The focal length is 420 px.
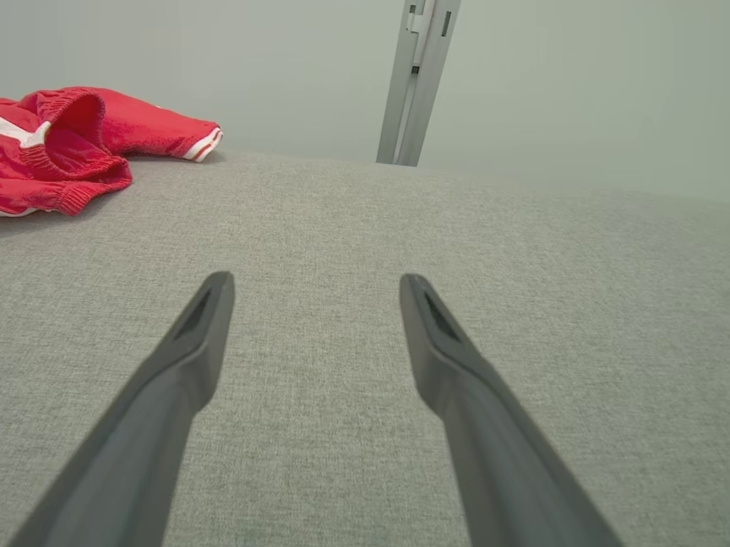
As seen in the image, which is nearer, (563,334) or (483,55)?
(563,334)

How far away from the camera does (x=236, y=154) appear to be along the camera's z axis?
42.9cm

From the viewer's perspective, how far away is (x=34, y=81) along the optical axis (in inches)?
23.99

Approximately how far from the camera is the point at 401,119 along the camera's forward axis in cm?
74.7

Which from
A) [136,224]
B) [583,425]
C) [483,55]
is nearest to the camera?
[583,425]

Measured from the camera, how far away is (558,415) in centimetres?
22.1

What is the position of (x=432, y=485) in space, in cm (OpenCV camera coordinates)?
(2.8, 9.1, 18.3)

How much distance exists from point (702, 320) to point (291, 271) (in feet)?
0.907

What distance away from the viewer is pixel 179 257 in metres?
0.261

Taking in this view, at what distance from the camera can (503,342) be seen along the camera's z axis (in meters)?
0.252

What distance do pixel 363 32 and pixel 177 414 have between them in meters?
0.714

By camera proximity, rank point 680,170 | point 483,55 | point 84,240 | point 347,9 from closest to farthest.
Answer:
1. point 84,240
2. point 347,9
3. point 483,55
4. point 680,170

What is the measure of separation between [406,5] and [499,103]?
0.227 metres

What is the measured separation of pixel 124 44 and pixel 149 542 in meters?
0.772

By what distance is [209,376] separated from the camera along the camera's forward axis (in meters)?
0.081

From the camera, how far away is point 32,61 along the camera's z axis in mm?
594

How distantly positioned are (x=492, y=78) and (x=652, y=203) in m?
0.350

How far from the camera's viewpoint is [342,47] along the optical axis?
66.1 centimetres

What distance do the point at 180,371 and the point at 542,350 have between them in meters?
0.225

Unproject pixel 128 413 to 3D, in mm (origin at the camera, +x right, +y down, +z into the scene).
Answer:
(-38, 23, 63)

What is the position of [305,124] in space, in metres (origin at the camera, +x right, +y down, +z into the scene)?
(-0.106, -0.268, 0.727)

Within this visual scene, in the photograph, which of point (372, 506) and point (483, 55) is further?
point (483, 55)

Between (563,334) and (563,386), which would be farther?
(563,334)
